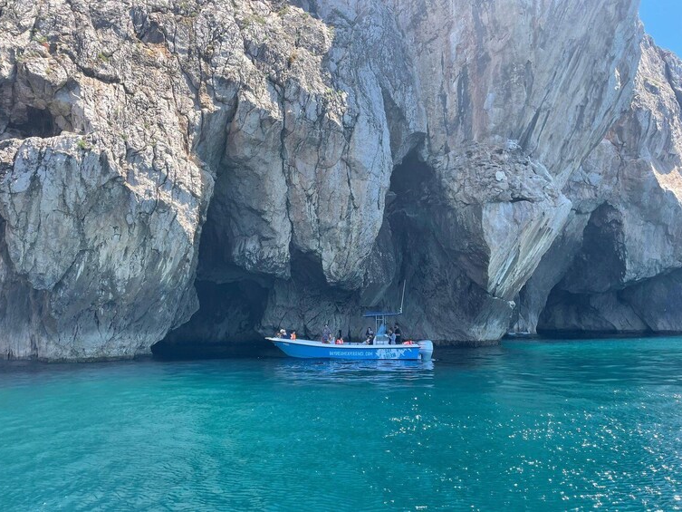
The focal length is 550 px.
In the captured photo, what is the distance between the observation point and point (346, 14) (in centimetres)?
4091

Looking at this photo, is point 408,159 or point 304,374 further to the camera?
point 408,159

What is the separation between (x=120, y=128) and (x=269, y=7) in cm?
1506

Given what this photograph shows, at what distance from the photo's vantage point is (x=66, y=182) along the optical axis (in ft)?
88.8

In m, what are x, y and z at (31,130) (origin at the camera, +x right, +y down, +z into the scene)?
(-16.99, -6.85, 30.36)

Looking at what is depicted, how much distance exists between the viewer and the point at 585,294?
59.2m

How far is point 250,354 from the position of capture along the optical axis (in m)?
37.0

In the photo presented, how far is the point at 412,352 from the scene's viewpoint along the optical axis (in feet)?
113

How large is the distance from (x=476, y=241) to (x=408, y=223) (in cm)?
703

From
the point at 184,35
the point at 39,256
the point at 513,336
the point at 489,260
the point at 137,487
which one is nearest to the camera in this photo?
the point at 137,487

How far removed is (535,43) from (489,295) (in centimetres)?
1879

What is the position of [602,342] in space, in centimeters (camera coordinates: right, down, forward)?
(2132, 709, 4509)

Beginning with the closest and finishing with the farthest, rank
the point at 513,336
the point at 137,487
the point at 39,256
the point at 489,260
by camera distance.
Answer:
the point at 137,487 → the point at 39,256 → the point at 489,260 → the point at 513,336

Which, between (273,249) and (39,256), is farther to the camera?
(273,249)

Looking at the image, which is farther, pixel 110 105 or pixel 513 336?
pixel 513 336

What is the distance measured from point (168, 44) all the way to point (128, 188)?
9.73 metres

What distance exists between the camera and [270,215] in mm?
34625

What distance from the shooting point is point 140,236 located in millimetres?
29578

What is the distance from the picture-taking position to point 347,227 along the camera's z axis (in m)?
36.1

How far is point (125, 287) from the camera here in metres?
29.9

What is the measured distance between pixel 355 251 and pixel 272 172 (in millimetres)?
7558

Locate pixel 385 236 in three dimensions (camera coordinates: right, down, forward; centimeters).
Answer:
(349, -156, 4356)

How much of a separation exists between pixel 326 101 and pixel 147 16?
37.8 feet
